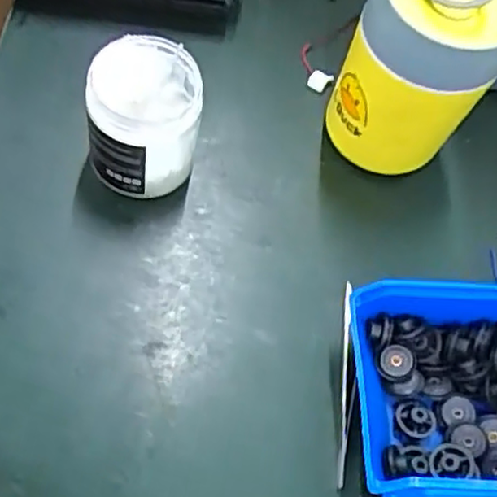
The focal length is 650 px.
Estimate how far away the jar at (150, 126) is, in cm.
44.2
